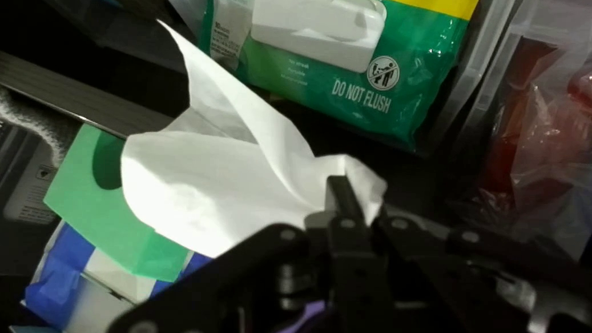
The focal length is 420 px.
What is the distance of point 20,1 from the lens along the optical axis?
0.539 metres

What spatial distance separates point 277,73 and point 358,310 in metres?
0.332

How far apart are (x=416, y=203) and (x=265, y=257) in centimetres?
47.7

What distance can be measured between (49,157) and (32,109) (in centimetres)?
22.4

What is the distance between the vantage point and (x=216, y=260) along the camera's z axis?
0.106 m

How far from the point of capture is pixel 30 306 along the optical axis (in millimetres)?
390

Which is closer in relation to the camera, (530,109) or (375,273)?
(375,273)

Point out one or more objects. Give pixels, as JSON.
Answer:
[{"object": "white sheet", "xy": [211, 176]}]

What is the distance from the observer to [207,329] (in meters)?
0.085

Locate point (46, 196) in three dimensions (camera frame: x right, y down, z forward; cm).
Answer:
(-20.8, 2.5, 34.0)

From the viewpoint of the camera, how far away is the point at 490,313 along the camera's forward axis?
0.085 metres

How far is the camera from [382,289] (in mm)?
92

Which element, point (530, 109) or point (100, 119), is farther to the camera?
point (530, 109)

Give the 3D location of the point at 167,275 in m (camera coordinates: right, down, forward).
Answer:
(-0.084, 0.070, 0.269)

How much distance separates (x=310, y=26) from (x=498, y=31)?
5.59 inches

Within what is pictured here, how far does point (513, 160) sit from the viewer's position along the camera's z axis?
1.181 ft

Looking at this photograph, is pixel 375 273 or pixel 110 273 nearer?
pixel 375 273

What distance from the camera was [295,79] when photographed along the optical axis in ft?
1.285
